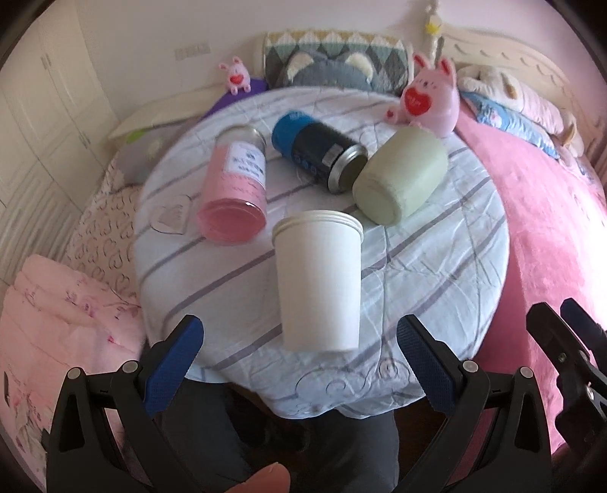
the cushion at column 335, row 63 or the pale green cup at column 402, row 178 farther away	the cushion
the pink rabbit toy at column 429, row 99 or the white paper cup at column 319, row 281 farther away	the pink rabbit toy
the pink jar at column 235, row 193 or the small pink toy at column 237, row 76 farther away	the small pink toy
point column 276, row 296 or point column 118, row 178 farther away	point column 118, row 178
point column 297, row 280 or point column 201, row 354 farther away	point column 201, row 354
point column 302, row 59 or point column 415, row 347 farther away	point column 302, row 59
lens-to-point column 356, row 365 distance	17.0 cm
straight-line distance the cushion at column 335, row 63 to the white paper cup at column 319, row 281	96.7 cm
